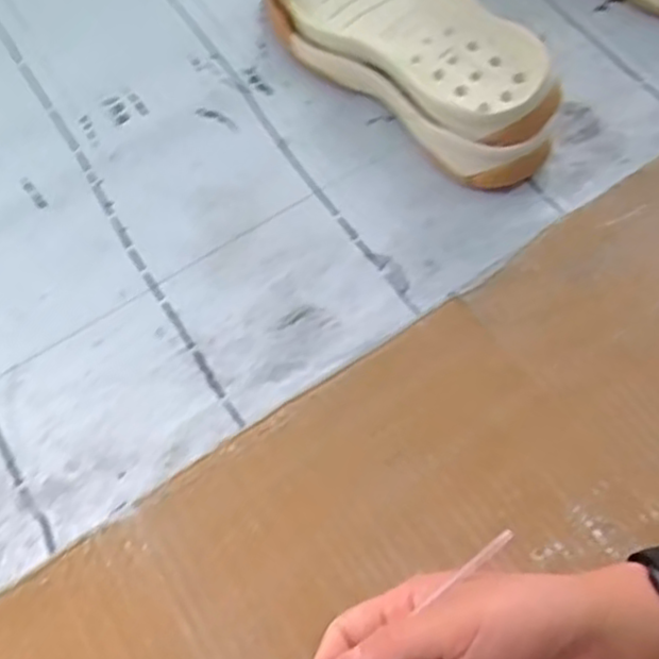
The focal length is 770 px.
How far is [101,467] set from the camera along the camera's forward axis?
1.473 ft

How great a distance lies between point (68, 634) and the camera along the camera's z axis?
0.37 metres

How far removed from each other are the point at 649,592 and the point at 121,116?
0.47m

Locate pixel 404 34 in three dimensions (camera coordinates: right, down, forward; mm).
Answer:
(54, -213, 555)

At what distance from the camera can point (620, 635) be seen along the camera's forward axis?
12.54 inches

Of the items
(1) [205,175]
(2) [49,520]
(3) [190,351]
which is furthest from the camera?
(1) [205,175]

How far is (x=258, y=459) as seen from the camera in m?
0.41

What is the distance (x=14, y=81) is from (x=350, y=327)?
0.34 meters

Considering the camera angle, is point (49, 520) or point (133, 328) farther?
point (133, 328)

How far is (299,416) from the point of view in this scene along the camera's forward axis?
1.371 feet

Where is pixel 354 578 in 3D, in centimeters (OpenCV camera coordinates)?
(1.2, 12.2, 38.3)

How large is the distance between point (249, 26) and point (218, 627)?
17.60 inches

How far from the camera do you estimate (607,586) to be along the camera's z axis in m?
0.33

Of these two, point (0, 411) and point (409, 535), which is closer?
point (409, 535)

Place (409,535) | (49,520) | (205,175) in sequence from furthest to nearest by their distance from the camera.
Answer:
(205,175) → (49,520) → (409,535)

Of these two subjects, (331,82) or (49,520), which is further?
(331,82)

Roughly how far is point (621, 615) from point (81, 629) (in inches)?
9.58

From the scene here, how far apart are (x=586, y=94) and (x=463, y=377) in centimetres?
26.5

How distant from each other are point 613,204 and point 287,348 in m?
0.21

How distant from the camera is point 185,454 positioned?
450 mm

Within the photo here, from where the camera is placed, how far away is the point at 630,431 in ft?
1.36

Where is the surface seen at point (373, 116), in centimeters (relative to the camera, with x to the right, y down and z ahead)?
(3.2, -15.6, 56.2)

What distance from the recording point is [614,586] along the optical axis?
12.94 inches
